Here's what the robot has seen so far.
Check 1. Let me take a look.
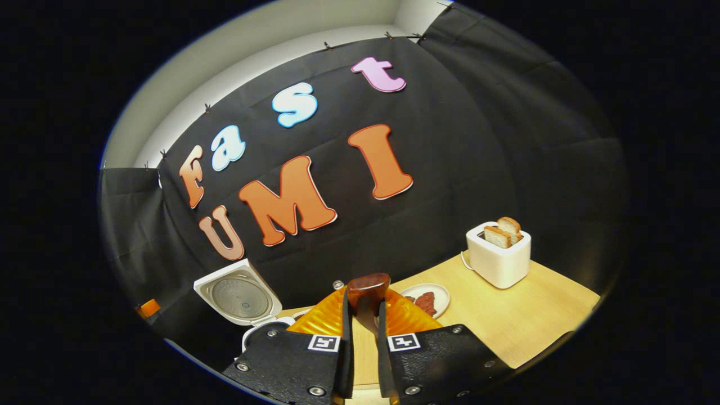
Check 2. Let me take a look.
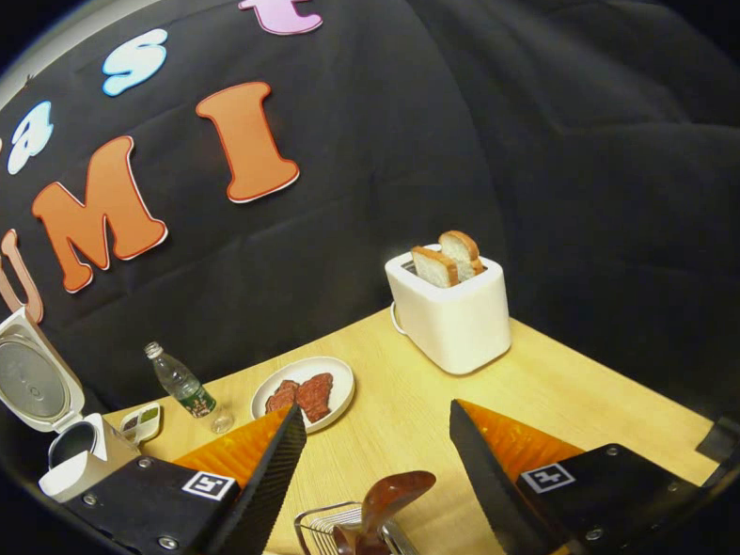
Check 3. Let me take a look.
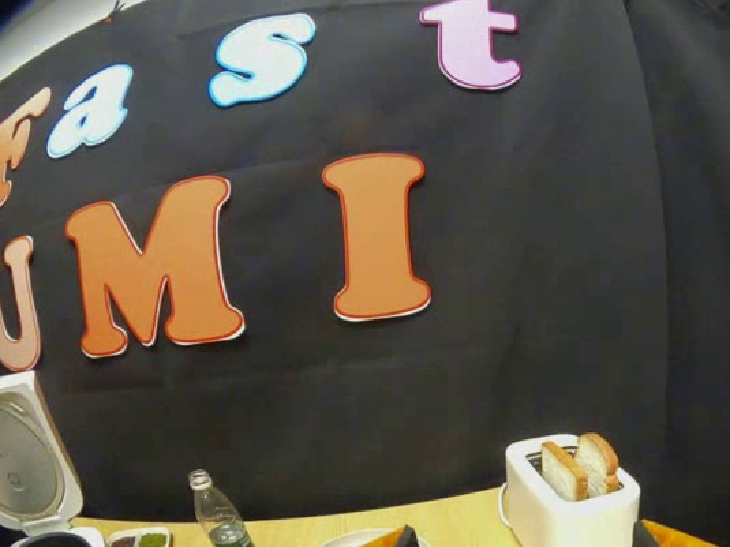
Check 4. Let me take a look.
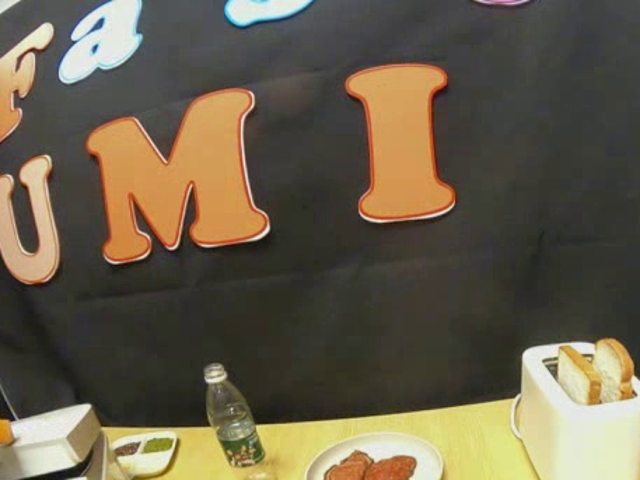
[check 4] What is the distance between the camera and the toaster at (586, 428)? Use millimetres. 356 mm
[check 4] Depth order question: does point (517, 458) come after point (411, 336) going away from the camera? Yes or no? no
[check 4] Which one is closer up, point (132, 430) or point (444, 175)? point (444, 175)
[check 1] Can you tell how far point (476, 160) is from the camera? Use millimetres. 634 mm
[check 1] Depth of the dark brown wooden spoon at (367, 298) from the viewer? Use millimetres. 106 mm
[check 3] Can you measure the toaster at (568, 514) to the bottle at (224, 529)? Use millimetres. 441 mm
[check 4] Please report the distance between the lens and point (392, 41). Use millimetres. 709 mm
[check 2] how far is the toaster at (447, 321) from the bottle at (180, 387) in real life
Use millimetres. 434 mm
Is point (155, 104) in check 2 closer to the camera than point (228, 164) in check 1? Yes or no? yes
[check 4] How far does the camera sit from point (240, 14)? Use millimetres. 743 mm
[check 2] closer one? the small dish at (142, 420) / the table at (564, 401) the table
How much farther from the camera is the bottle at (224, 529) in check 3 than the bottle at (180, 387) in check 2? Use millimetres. 81 mm
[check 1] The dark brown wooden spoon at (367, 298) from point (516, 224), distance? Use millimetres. 446 mm
